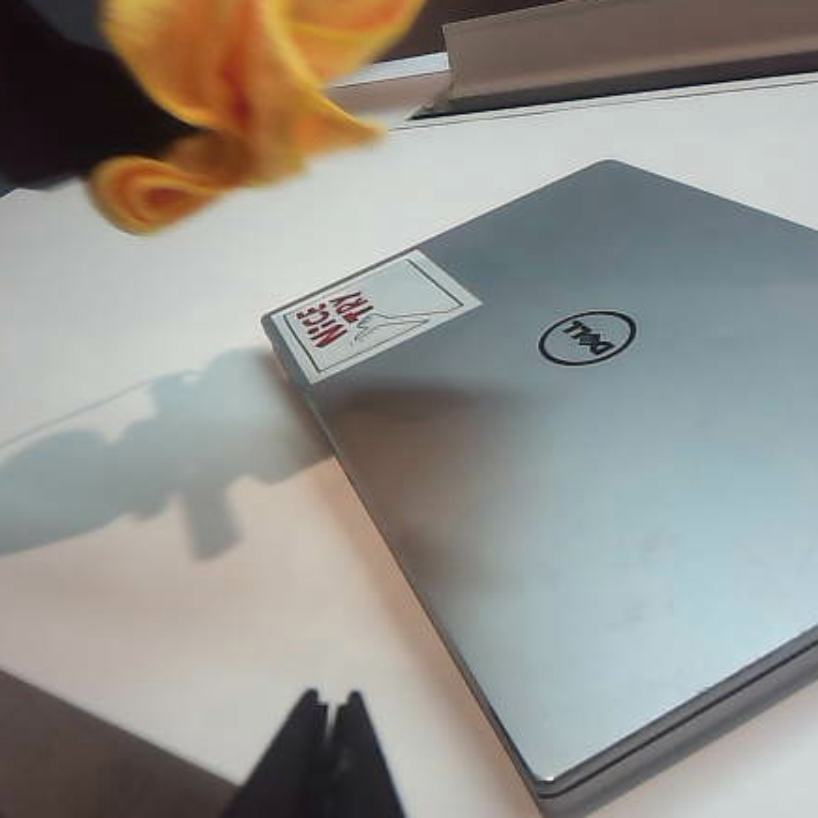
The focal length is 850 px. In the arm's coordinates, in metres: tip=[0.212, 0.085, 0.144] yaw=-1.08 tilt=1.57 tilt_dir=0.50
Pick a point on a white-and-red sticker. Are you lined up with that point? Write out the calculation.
White-and-red sticker: at (376, 314)
Spot straight below the gripper: below the picture
Error right in the picture ≈ -0.047 m
Error up in the picture ≈ 0.326 m
Picture right, in the arm's axes = (cos(yaw), sin(yaw)) = (cos(-1.08), sin(-1.08)) = (0.471, -0.882)
Picture up, in the arm's axes = (-sin(yaw), cos(yaw)) = (0.882, 0.471)
Move = error right * picture right + error up * picture up = -0.047 * (0.471, -0.882) + 0.326 * (0.882, 0.471) = (0.265, 0.195) m
New position = tip + move = (0.212, 0.085) + (0.265, 0.195) = (0.477, 0.280) m
Distance to move = sqrt(0.265^2 + 0.195^2) = 0.329 m
Lined up (within 0.02 m)? 0.329 >= 0.02, so no
